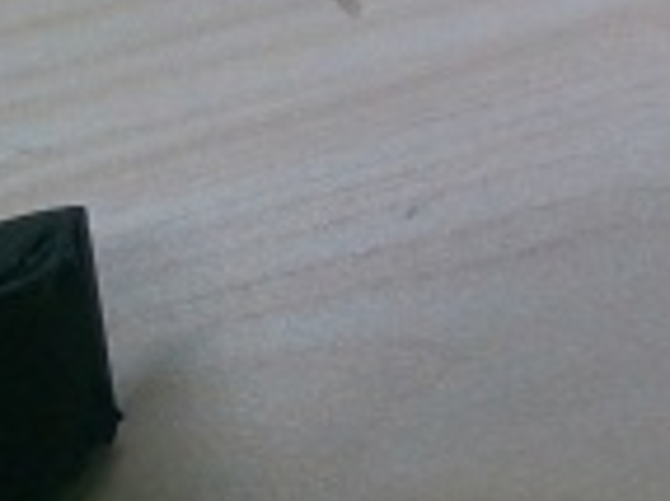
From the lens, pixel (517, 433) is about 9.5 centimetres away.
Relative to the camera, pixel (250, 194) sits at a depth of 10.9 centimetres.
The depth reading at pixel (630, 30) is 11.1 centimetres.
